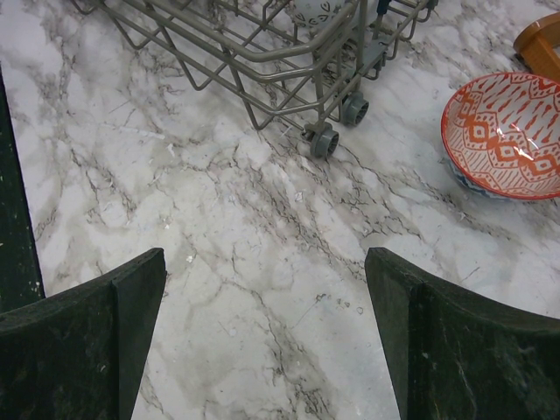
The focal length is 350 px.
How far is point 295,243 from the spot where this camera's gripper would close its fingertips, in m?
0.180

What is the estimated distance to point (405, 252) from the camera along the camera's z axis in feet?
1.017

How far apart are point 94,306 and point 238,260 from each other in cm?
24.1

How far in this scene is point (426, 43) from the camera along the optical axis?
38.6 centimetres

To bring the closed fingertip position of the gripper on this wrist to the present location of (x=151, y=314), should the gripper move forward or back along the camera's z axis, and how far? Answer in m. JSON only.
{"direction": "back", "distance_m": 0.018}

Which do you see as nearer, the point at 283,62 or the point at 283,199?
the point at 283,199

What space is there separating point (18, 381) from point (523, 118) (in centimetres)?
38.5

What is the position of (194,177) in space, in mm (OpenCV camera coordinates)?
(-93, -37, 369)

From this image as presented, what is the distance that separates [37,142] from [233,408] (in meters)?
0.385

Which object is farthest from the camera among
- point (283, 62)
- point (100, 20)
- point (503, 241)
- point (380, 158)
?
point (100, 20)

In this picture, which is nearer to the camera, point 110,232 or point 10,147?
point 110,232

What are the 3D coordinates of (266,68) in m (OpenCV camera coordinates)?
(-0.018, -0.168, 0.404)

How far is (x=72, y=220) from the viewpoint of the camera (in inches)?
14.68

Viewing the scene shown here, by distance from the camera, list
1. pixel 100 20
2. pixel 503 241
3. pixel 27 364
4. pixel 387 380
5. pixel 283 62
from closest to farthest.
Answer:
pixel 27 364 < pixel 387 380 < pixel 503 241 < pixel 283 62 < pixel 100 20

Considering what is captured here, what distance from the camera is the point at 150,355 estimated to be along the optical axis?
311 mm

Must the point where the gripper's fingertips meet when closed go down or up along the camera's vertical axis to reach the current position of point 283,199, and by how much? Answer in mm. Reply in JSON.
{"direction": "up", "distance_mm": 31}

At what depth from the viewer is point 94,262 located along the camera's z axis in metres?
0.352

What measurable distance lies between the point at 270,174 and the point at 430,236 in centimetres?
16.5

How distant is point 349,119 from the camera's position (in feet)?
1.125

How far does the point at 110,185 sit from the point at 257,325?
0.226 meters

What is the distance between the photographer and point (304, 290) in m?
0.312

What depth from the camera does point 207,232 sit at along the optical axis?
0.345m

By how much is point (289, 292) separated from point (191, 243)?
0.110m

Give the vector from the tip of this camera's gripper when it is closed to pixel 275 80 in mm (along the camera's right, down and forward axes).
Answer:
(2, -106, 81)

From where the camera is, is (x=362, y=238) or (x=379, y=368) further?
(x=362, y=238)

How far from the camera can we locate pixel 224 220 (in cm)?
34.6

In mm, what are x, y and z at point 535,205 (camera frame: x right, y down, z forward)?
(229, -6, 308)
